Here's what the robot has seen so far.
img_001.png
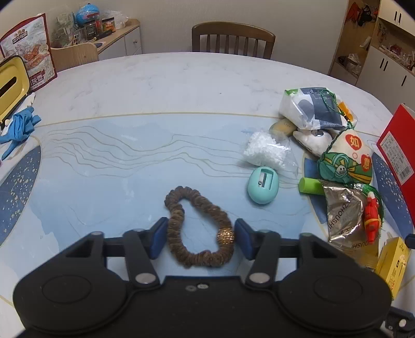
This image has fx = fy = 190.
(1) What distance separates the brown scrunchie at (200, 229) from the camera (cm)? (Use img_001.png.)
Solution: 17
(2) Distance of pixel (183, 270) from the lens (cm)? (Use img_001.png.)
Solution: 14
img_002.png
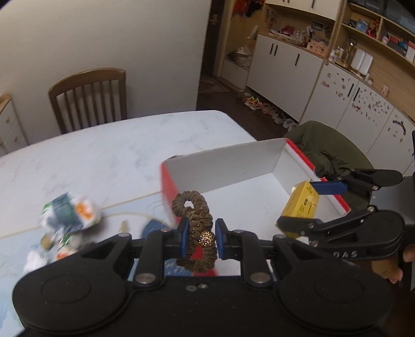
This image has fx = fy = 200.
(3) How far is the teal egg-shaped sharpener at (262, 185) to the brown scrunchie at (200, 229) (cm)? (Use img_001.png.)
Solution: 7
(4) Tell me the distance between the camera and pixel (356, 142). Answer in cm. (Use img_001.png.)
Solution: 16
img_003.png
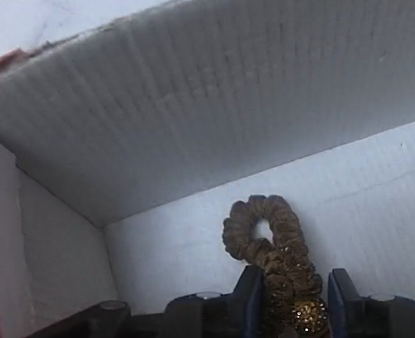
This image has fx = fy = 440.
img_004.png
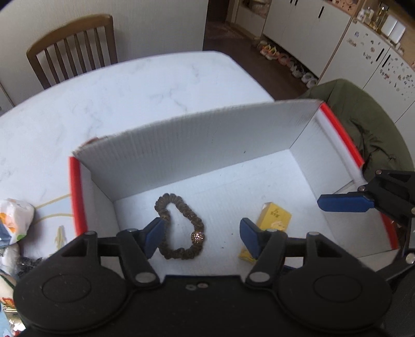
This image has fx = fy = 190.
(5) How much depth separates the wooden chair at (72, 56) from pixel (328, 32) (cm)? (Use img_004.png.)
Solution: 43
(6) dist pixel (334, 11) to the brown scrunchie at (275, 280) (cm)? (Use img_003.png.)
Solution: 9
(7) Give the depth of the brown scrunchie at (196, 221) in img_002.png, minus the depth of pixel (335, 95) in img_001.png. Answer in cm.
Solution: -7
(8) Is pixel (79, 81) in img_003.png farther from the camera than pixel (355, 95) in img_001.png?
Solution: no
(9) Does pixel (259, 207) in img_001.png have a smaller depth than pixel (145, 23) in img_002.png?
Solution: yes
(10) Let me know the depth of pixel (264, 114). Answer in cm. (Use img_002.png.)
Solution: 236
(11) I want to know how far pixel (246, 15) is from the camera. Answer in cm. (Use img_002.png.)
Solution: 223
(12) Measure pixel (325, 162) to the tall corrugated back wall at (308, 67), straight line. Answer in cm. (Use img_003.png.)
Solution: 7
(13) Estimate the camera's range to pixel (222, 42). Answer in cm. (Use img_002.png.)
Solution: 257
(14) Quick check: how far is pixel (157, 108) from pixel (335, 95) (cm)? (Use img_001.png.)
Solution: 27
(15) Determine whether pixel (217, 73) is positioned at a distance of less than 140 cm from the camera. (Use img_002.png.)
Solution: no
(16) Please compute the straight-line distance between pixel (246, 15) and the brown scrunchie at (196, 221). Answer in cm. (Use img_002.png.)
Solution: 322
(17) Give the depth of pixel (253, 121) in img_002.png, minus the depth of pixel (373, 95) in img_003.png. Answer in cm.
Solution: 201
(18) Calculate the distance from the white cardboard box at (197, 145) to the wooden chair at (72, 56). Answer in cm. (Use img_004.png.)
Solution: 98
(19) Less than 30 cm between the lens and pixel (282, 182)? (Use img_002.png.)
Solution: no
